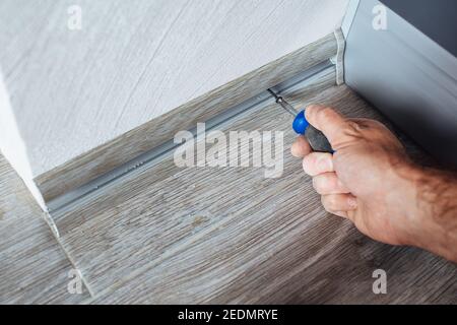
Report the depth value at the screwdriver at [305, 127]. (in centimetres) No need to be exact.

Roughly 85 centimetres from the viewpoint.

